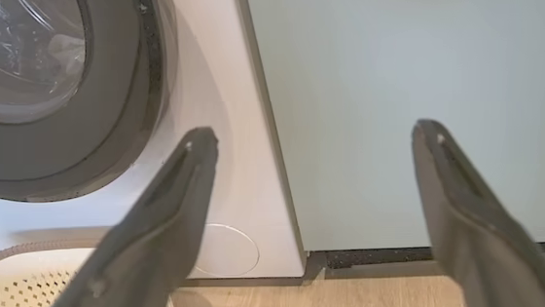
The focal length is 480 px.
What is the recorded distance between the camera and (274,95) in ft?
1.68

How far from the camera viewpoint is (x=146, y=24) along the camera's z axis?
1.473 ft

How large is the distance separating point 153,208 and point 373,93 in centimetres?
43.1

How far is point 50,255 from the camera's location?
702mm

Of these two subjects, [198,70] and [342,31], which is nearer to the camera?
[342,31]

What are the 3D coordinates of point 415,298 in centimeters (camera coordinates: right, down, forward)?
(19.5, 19.6, 67.2)

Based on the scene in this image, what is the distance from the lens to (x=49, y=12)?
1.662 ft

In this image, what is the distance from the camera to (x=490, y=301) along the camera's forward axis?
2.91 inches

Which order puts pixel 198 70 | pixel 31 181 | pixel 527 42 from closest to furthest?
pixel 527 42
pixel 198 70
pixel 31 181

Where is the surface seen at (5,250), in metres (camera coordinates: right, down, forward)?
(-0.359, 0.128, 0.697)

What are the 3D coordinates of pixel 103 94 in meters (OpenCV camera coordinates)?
(-0.180, -0.064, 0.522)

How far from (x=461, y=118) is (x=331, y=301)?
33.3cm

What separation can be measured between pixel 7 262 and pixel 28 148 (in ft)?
0.63

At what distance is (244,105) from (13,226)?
1.408ft

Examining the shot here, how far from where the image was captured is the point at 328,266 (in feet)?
2.38

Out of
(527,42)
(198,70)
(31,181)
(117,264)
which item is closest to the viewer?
(117,264)

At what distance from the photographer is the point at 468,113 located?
1.610ft

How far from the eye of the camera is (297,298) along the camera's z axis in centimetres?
71.3

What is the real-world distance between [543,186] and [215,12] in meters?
0.42

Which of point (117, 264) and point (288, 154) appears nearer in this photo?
point (117, 264)

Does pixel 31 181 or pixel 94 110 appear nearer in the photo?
pixel 94 110

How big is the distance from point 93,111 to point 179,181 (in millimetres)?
486

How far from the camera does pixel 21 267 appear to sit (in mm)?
708
